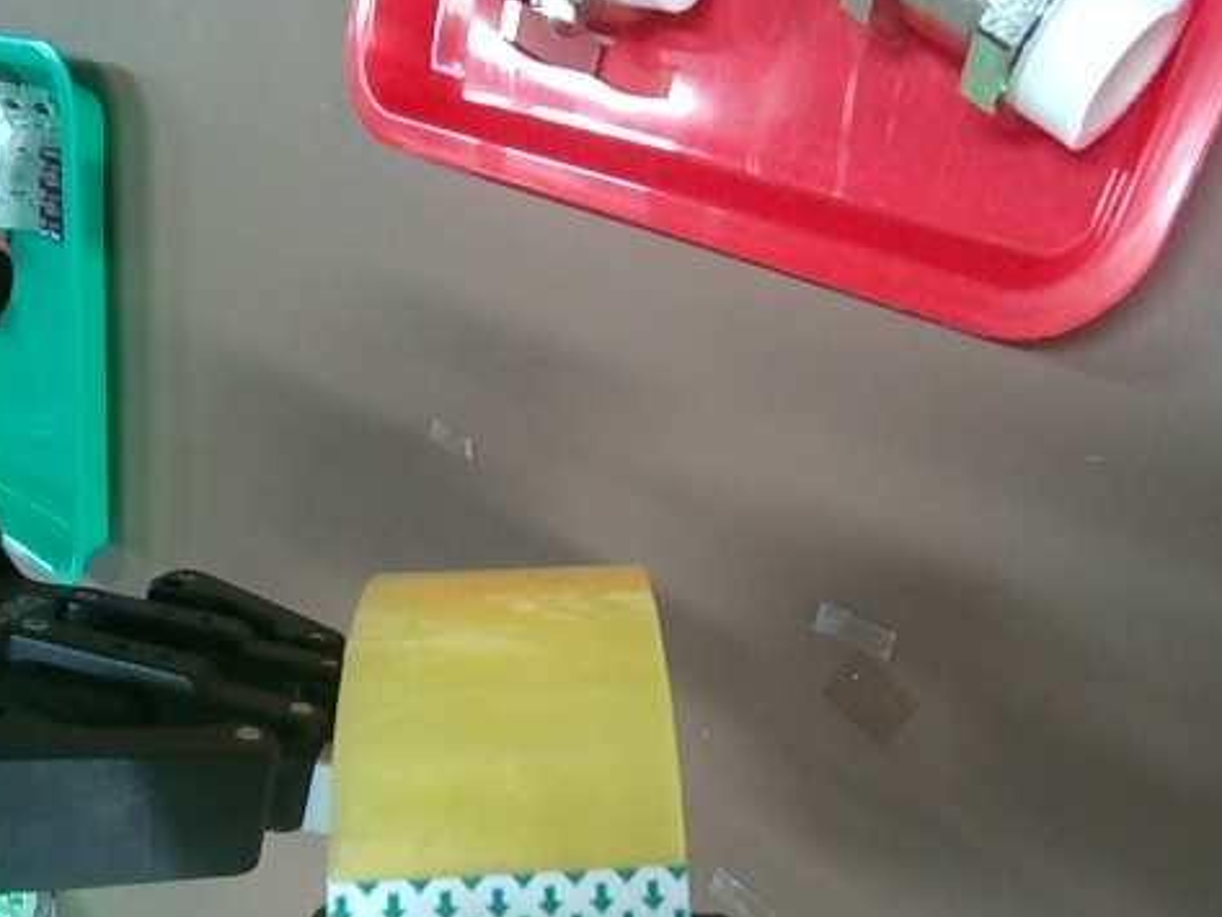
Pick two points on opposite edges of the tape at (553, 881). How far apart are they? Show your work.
True span ≈ 4.7 cm
Edges: (329, 894), (682, 875)
Span in the image = √((682 - 329)² + (894 - 875)²) = 354 px
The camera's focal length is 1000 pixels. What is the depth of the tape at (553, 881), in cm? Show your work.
Depth = focal length × true span / span in the image = 1000 × 4.7 / 354 = 13.3 cm
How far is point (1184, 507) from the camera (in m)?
0.291
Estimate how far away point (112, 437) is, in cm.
65.5
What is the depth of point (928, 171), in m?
0.311
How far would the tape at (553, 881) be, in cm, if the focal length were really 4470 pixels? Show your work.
Depth = focal length × true span / span in the image = 4470 × 4.7 / 354 = 59.3 cm
